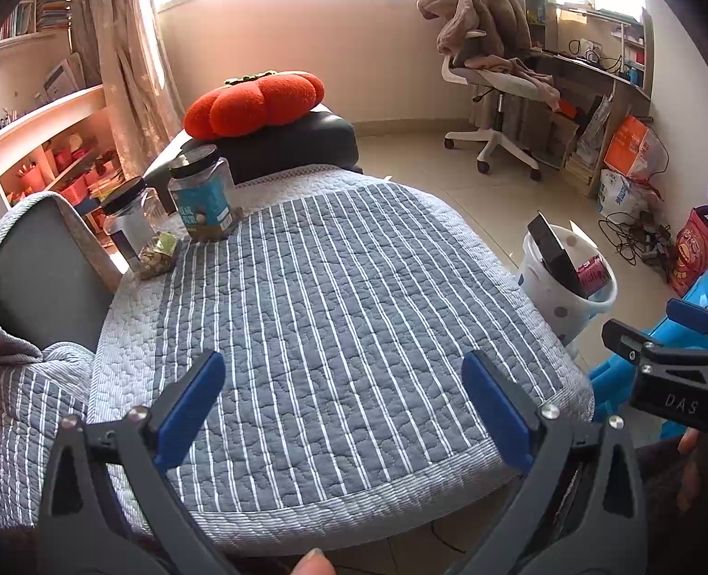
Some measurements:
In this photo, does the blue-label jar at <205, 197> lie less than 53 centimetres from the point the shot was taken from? yep
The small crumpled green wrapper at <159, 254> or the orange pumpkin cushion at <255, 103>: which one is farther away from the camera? the orange pumpkin cushion
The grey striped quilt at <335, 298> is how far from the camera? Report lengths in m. 0.373 metres
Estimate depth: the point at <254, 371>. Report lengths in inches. 11.9 inches
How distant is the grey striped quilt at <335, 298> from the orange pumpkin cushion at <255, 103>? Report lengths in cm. 44.1 centimetres
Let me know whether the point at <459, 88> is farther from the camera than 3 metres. nope
